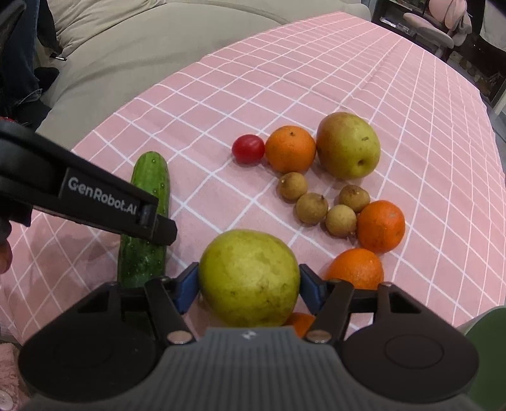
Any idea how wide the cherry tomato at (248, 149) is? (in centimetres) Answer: 3.2 centimetres
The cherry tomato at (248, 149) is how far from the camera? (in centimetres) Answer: 21.2 centimetres
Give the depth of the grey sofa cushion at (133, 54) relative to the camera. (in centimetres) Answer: 36.1 centimetres
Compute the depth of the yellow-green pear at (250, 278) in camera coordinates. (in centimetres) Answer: 10.5 centimetres
